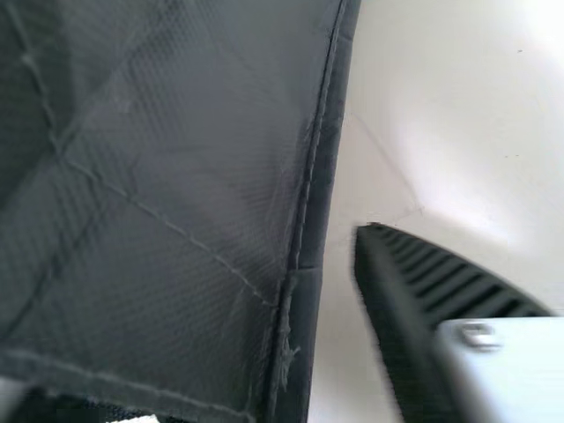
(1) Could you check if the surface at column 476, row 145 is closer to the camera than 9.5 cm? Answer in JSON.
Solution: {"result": false}
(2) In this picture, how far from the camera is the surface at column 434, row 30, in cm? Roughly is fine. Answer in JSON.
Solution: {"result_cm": 19}
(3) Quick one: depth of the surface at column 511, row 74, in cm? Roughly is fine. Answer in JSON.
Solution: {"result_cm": 17}
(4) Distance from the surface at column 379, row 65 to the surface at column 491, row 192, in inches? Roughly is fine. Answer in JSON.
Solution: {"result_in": 4}
